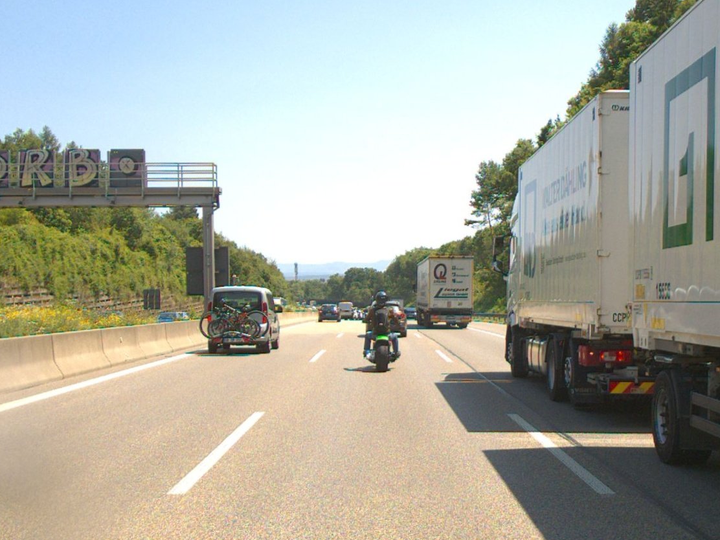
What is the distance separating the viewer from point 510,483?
881 centimetres

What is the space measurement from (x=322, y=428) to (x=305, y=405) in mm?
2720

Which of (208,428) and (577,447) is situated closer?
(577,447)

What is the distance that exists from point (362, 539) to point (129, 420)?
7193mm

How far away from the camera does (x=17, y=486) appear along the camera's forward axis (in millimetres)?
8608

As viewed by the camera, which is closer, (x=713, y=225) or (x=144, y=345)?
(x=713, y=225)

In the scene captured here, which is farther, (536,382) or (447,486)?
(536,382)

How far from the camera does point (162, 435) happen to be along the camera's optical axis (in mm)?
11804

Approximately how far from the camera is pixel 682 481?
877 centimetres

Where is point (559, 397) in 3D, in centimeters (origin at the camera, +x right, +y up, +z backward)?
(305, -186, -1582)

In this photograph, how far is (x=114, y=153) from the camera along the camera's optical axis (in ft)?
148

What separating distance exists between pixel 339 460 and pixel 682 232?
380 centimetres

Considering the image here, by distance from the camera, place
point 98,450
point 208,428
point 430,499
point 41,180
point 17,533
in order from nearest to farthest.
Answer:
point 17,533 < point 430,499 < point 98,450 < point 208,428 < point 41,180

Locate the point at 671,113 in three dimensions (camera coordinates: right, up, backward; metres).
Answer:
(2.96, 1.41, -9.85)

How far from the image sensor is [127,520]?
285 inches

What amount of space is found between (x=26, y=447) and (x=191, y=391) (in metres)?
6.62

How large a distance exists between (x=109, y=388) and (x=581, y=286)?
27.9 feet

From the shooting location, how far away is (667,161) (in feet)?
32.8

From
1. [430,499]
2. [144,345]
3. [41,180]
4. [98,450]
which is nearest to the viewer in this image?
[430,499]

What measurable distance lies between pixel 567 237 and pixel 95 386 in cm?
855

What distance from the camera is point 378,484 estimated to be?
8.63m

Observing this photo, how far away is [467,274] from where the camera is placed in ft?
193

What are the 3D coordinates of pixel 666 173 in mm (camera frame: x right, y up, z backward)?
(2947, 880, -9983)
